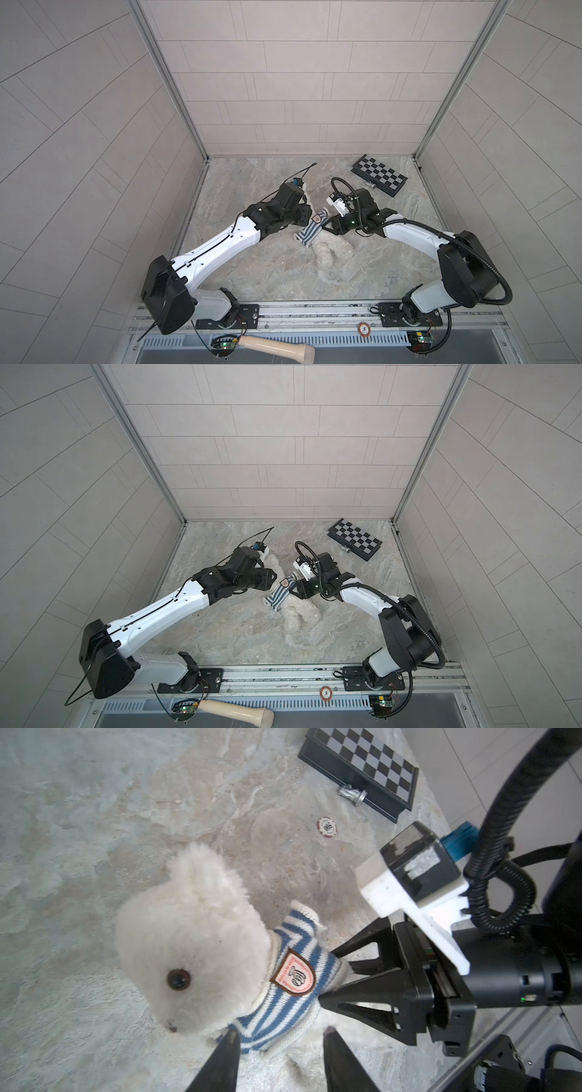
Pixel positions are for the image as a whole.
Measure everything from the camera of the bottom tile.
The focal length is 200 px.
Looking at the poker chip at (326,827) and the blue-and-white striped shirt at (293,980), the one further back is the poker chip.
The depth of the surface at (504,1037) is 0.380 m.
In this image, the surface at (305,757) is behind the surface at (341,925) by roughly 0.056 m.
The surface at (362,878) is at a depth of 0.125 m.
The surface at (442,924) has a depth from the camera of 0.129 m.
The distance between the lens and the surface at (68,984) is 0.225 m.
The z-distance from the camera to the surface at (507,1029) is 0.395 m.
